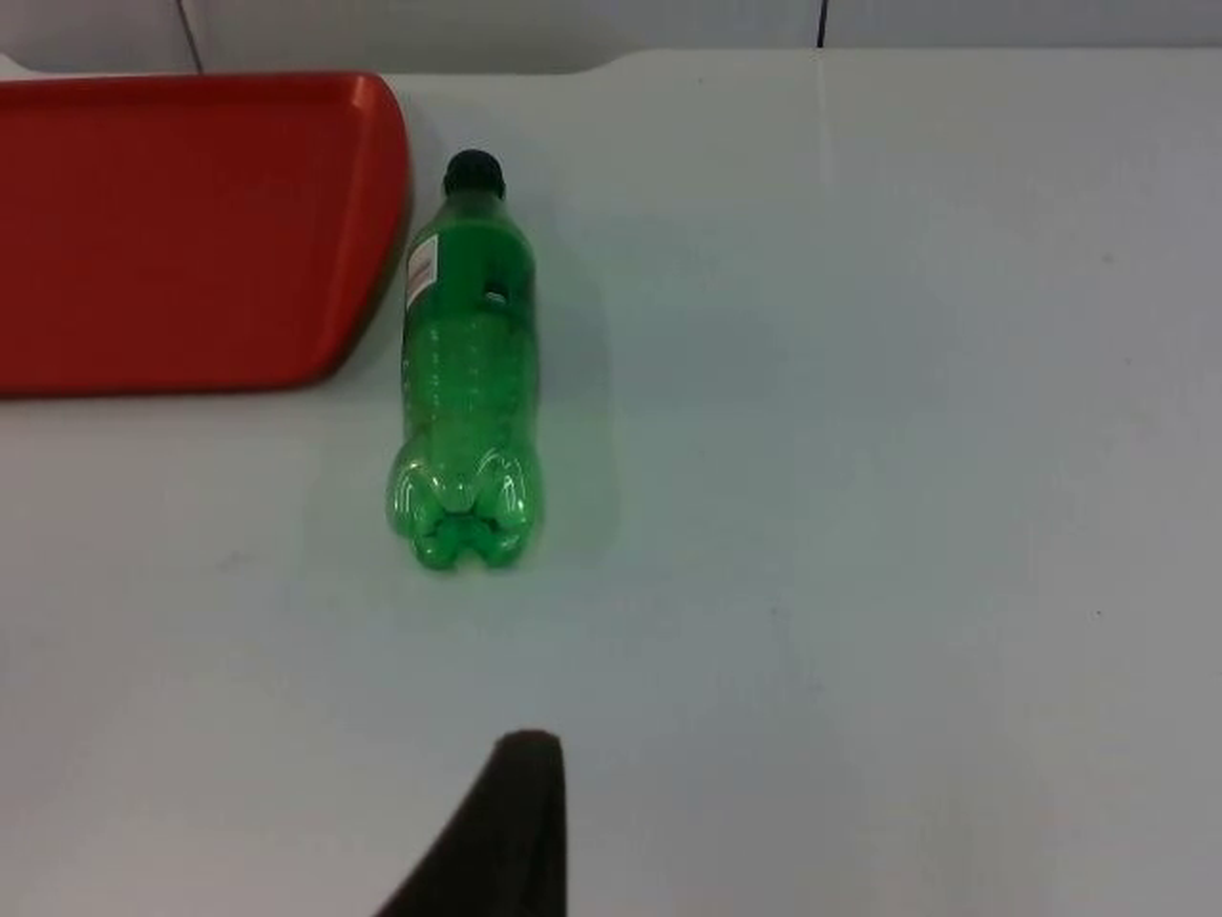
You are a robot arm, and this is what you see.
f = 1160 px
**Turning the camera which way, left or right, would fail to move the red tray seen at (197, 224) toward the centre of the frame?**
right

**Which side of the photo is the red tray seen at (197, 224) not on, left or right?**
right

